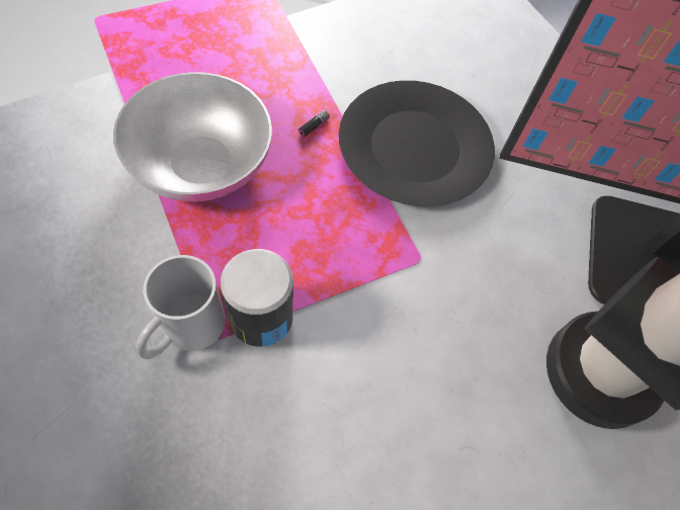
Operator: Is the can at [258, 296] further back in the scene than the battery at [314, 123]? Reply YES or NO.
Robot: NO
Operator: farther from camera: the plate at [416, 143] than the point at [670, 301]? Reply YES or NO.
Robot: YES
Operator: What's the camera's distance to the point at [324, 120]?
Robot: roughly 83.7 centimetres
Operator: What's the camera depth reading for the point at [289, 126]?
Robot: roughly 83.8 centimetres
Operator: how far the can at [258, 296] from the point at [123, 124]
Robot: roughly 32.3 centimetres
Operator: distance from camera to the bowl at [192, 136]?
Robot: roughly 81.2 centimetres
